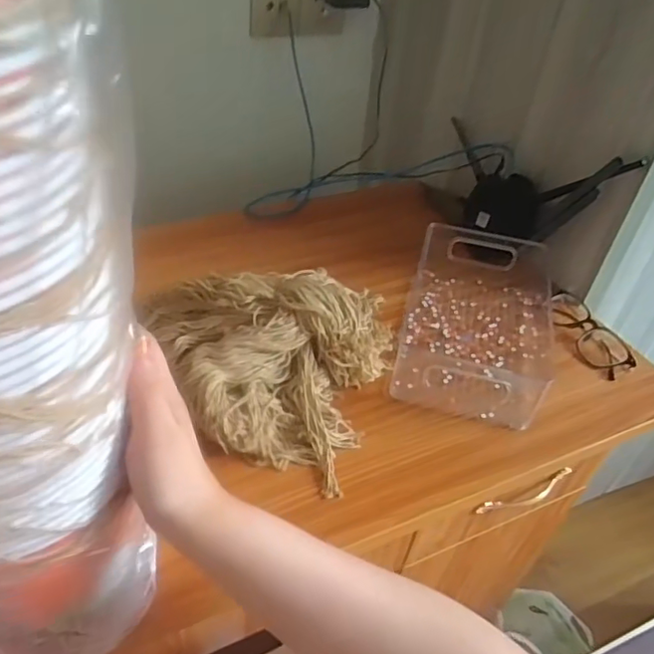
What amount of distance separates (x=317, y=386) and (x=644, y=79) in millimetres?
482

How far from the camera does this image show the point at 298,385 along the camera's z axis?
571mm

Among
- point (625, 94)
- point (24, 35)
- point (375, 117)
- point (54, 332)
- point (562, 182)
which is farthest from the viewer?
point (375, 117)

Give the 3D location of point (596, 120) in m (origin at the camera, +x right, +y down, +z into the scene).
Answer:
(0.315, -0.240, 0.704)

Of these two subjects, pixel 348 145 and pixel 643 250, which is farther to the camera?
pixel 348 145

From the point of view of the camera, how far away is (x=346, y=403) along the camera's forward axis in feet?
1.994

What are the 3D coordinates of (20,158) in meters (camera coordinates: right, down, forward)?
(-0.109, -0.059, 0.200)

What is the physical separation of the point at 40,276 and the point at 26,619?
0.893 ft

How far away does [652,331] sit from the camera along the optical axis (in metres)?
0.999

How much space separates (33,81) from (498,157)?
0.743 meters

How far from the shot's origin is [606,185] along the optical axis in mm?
706

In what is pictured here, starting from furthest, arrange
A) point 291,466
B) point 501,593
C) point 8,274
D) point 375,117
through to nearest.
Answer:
point 375,117, point 501,593, point 291,466, point 8,274

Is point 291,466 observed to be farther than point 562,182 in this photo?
No

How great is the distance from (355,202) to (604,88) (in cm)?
37.3

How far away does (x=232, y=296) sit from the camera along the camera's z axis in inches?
22.22

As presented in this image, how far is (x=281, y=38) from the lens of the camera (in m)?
0.976

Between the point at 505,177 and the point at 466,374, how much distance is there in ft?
1.084

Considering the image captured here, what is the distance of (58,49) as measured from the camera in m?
0.196

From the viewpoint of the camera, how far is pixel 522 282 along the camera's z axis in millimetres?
782

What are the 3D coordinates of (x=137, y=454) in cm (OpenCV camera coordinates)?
(-11.4, 7.7, 33.4)

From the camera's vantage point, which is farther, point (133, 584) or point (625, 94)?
point (625, 94)

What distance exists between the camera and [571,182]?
28.57 inches

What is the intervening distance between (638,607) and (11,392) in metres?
1.502
